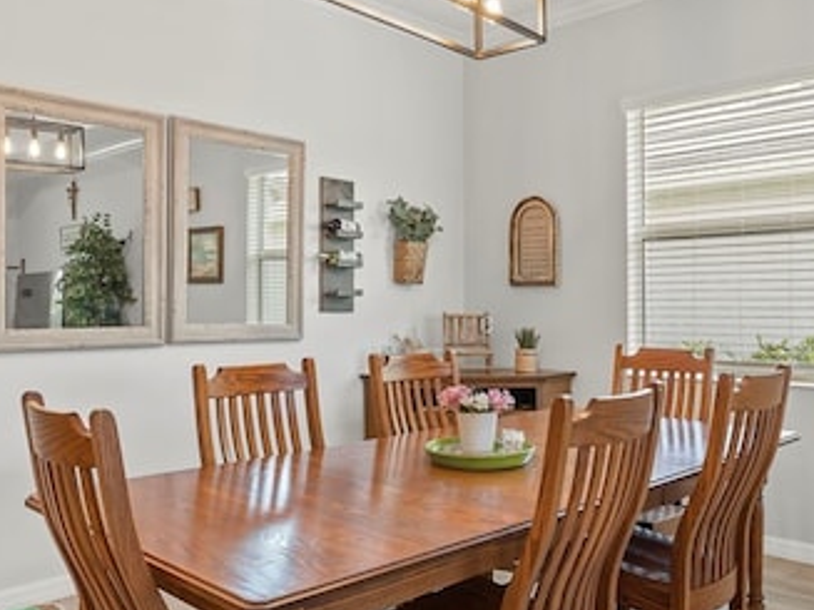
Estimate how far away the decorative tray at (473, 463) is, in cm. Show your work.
Opposite edges: (425, 452), (533, 458)
Real size ≈ 31.5 cm
Apparent size = √((533 - 425)² + (458 - 452)²) = 108 px
Focal length ≈ 790 px
Distance = focal length × real size / apparent size = 790 × 31.5 / 108 = 230.4 cm
